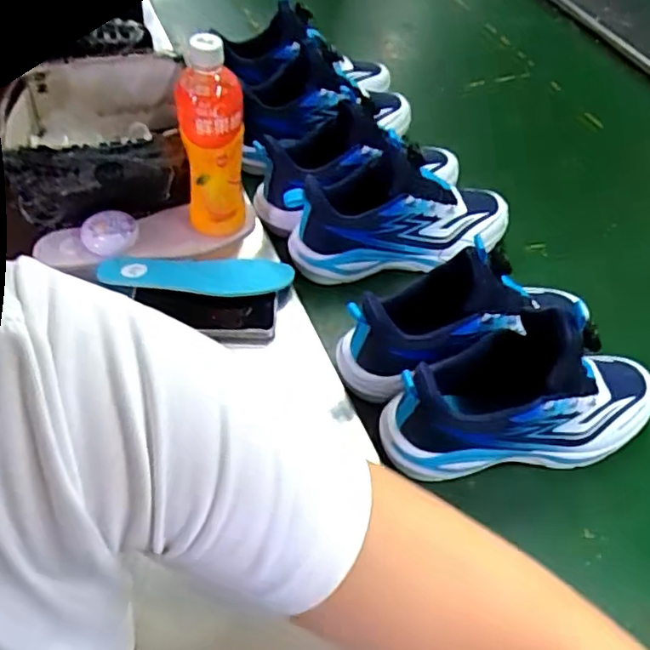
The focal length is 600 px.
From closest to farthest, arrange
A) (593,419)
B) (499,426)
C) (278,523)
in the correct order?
(278,523) < (499,426) < (593,419)

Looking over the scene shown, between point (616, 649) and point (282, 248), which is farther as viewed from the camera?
point (282, 248)

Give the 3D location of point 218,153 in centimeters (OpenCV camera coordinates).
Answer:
(-10.5, -16.9, 58.9)

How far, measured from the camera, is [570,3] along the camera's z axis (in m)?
1.169

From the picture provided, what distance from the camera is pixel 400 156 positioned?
663mm

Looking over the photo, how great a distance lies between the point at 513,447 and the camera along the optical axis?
54.5 centimetres

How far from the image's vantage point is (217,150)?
585 mm

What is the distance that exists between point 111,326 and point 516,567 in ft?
0.720

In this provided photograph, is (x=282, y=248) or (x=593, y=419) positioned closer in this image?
(x=593, y=419)

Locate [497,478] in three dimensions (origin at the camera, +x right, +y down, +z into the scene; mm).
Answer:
(164, 147, 571)

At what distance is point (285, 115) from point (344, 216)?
18.6 centimetres

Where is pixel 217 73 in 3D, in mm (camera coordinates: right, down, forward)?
(-102, -239, 569)

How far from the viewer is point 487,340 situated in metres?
0.547

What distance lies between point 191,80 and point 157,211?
160mm

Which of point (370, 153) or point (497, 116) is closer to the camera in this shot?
point (370, 153)

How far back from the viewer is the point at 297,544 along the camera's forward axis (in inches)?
9.27

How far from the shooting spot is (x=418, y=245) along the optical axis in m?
0.701

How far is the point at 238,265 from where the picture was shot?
0.659 metres

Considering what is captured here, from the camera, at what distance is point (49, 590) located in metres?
0.220

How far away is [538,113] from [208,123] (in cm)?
74.7

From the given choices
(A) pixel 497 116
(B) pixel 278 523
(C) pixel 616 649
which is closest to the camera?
(B) pixel 278 523

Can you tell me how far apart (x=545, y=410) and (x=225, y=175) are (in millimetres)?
386

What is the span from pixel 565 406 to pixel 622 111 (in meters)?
0.658
